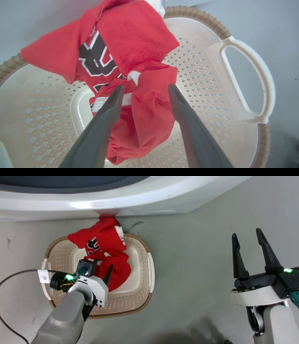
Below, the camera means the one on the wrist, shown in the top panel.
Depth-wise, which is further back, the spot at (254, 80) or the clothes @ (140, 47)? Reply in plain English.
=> Between the spot at (254, 80) and the clothes @ (140, 47), the object deeper in the scene is the spot at (254, 80).
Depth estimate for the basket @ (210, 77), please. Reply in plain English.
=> From the lens, the basket @ (210, 77) is about 21.0 cm away.
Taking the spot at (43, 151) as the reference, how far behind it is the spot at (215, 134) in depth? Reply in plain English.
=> The depth of the spot at (215, 134) exceeds that of the spot at (43, 151) by 7.0 cm.
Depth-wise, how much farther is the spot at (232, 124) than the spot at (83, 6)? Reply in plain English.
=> How much farther the spot at (232, 124) is than the spot at (83, 6) from the camera: 2.9 cm.
